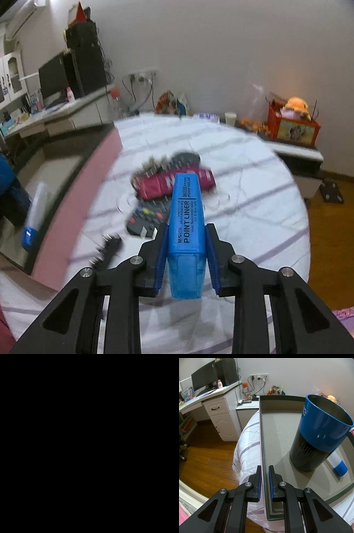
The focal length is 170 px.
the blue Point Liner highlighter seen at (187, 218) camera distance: 11.5 centimetres
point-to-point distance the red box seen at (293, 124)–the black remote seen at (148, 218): 99.2 centimetres
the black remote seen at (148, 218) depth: 18.2 centimetres
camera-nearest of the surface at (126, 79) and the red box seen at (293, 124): The red box seen at (293, 124)
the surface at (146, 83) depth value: 107.4 centimetres
